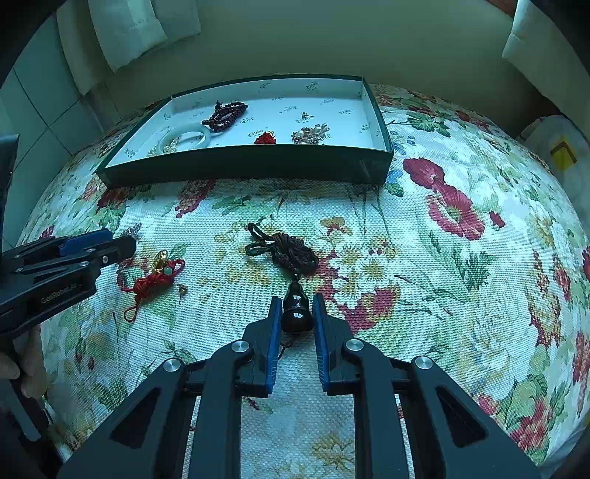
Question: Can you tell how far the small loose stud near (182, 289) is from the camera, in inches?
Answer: It's 5.3 in away.

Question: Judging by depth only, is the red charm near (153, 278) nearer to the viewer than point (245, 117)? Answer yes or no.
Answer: yes

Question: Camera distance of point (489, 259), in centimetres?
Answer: Estimated at 13.3 cm.

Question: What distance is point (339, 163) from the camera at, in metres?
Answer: It's roughly 0.164 m from the lens.

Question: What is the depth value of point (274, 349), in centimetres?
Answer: 7.8 cm or so.

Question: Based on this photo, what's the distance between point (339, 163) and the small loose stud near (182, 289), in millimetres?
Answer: Somewhere around 146 mm.

